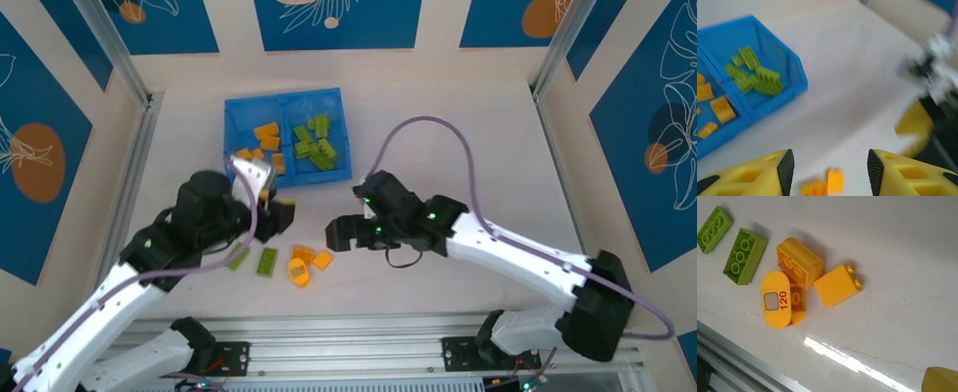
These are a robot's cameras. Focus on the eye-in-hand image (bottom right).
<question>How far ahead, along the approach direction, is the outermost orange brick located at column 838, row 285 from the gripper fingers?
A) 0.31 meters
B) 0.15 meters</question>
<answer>B)</answer>
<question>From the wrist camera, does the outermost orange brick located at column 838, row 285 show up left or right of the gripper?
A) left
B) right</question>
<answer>B)</answer>
